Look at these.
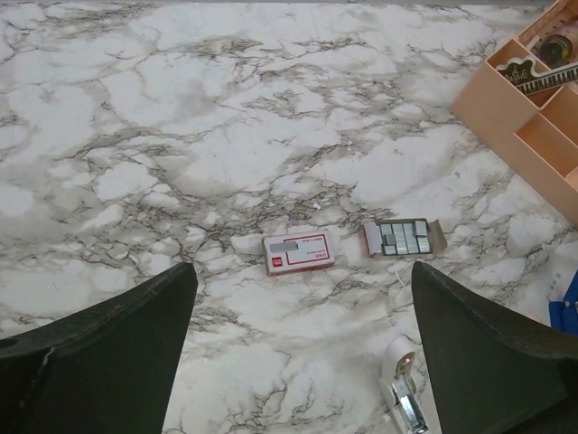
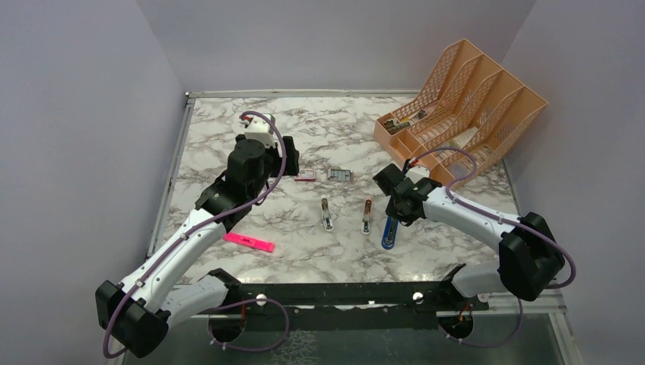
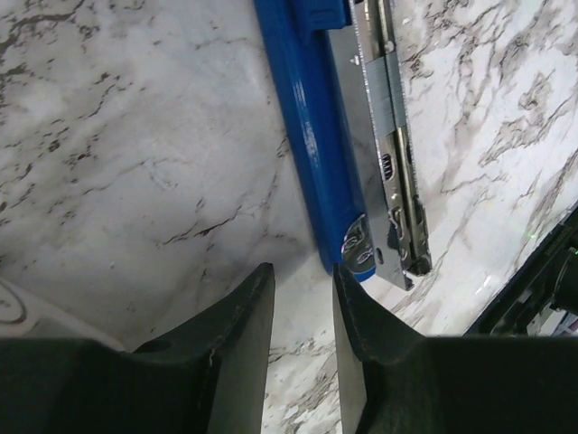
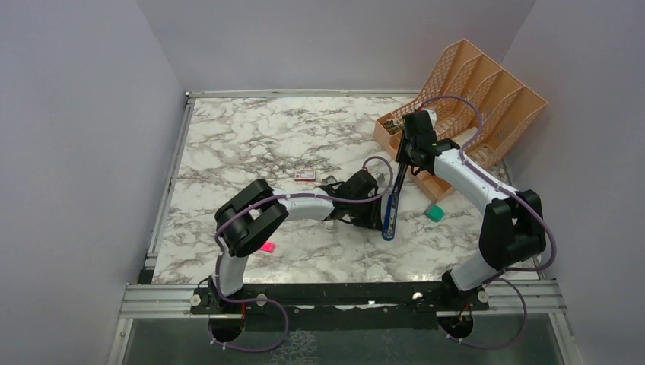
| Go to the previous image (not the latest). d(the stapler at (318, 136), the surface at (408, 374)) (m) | 0.106 |
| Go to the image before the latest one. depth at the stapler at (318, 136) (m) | 0.136 |
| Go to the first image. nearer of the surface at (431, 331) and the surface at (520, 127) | surface at (431, 331) |
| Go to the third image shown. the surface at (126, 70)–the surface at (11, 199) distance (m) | 0.044 |
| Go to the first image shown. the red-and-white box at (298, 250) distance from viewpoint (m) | 0.393 |
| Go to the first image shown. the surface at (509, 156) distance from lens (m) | 0.472 |
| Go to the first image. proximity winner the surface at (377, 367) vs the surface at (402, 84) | surface at (377, 367) |
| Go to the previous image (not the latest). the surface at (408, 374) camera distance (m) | 0.039 |
